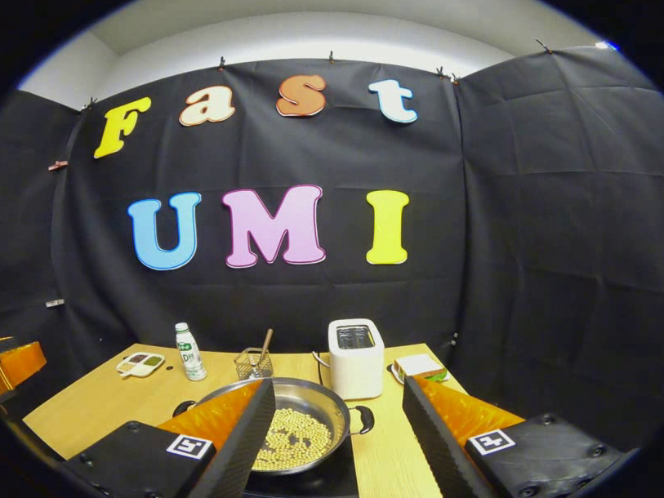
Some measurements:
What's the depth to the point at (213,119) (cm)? Approximately 87.2 centimeters.
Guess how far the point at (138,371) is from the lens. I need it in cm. Approximately 60.2 centimeters.
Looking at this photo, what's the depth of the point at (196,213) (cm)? Its depth is about 90.1 centimeters.
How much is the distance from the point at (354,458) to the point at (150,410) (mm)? Approximately 539 millimeters.
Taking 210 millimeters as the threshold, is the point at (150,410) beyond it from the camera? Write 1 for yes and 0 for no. 1
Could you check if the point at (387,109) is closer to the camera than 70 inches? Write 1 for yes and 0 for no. 1
